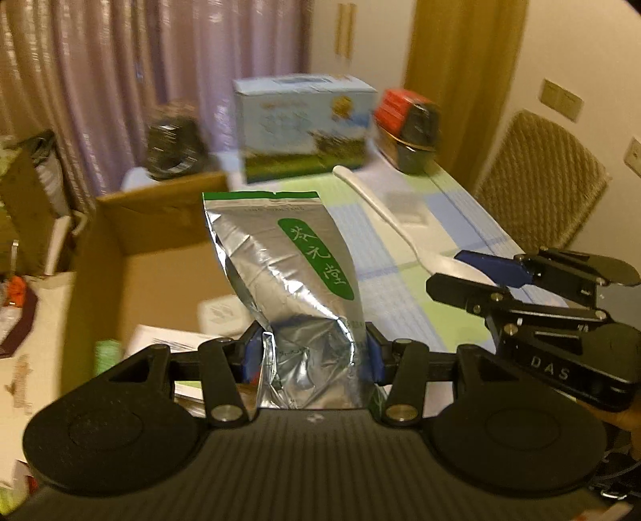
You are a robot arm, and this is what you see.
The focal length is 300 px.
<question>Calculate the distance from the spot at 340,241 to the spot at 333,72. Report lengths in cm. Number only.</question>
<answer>117.7</answer>
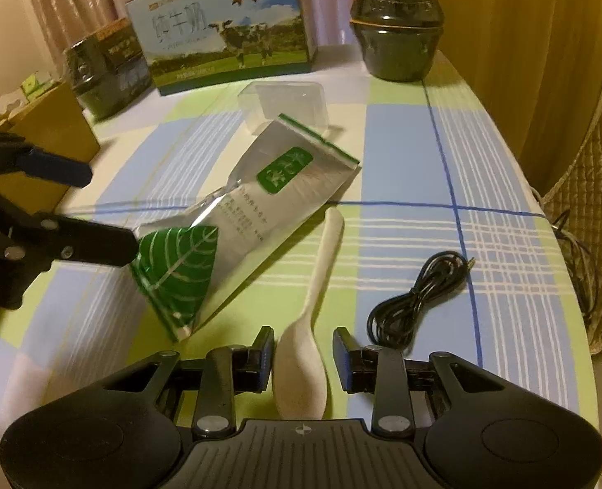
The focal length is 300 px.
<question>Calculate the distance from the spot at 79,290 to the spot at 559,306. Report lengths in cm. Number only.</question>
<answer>38.0</answer>
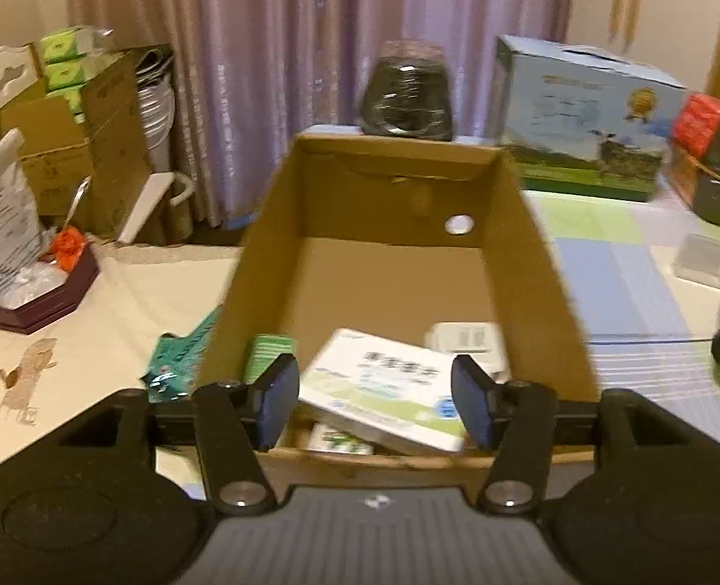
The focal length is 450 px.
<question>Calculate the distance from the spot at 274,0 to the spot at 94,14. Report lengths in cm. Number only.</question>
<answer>74.3</answer>
